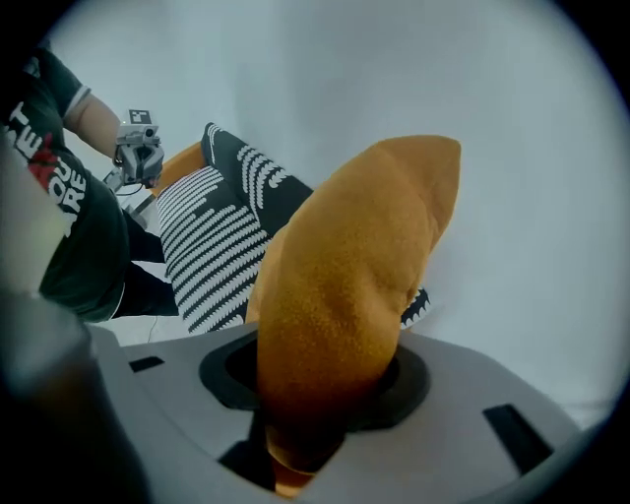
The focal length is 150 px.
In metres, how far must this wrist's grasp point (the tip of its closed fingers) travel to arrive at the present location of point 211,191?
0.953

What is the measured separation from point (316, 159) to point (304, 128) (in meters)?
0.064

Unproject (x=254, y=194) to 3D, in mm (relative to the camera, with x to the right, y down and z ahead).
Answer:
(-229, -198, 510)

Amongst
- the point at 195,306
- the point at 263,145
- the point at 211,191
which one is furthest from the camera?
the point at 211,191

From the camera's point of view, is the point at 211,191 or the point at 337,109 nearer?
the point at 337,109

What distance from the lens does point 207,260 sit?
0.550 meters

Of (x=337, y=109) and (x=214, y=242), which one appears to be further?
(x=214, y=242)

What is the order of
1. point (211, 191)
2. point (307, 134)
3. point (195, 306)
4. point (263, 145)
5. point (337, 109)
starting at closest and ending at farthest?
point (337, 109)
point (307, 134)
point (263, 145)
point (195, 306)
point (211, 191)

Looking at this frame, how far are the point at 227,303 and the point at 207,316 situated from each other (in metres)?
0.103

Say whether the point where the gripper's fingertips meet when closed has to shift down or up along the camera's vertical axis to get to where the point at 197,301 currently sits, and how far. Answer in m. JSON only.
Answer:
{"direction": "down", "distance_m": 0.158}

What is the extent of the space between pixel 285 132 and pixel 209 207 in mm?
650

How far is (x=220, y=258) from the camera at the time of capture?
0.549m

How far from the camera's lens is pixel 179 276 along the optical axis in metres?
0.523

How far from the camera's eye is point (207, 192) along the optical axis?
0.735 m

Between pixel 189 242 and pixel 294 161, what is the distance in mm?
658

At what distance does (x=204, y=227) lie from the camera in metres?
0.626

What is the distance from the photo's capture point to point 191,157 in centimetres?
87.0

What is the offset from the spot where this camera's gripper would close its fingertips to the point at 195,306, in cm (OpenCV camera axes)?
(-46.7, 17.7, 36.1)

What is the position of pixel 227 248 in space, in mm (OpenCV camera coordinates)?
(-369, 2, 568)

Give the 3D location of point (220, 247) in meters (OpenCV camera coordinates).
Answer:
(-0.412, -0.002, 0.573)

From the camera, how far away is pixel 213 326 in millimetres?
436

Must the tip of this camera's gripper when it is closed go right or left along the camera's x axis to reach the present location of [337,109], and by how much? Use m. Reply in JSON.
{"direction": "right", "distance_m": 0.037}

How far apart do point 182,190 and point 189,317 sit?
85.5 cm

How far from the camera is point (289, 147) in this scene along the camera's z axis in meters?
0.294

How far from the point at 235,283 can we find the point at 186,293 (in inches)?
9.82

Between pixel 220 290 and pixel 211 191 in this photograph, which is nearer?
pixel 220 290

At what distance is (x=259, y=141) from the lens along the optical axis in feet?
1.252
